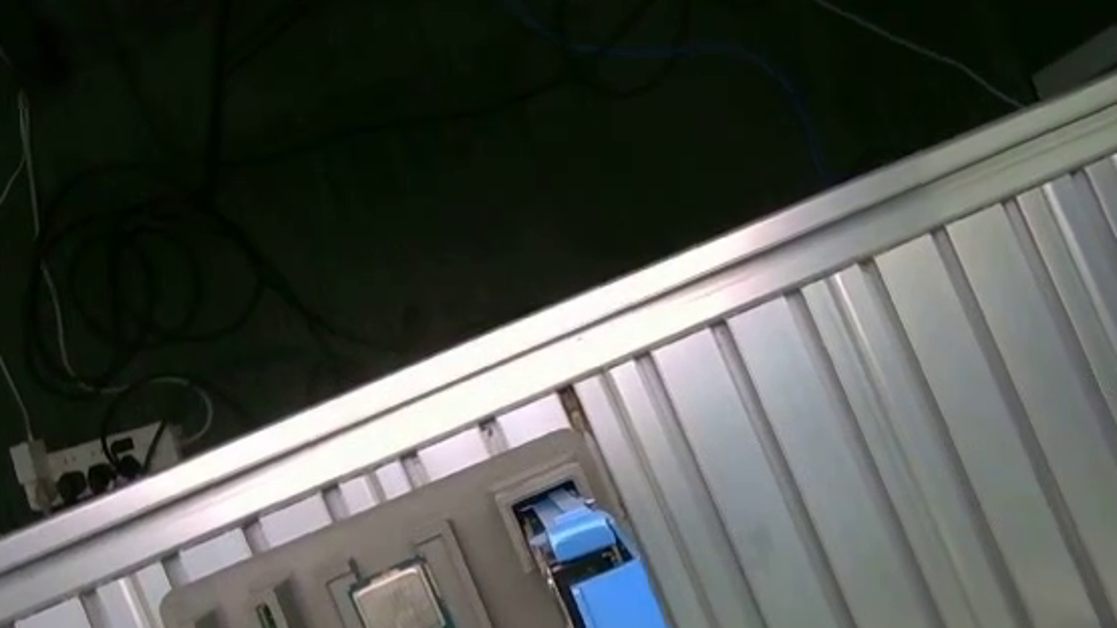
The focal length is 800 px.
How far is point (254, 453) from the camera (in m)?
0.367
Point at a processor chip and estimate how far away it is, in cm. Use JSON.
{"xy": [399, 606], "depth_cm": 34.8}
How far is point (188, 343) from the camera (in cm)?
118.2
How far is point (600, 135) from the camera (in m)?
1.221
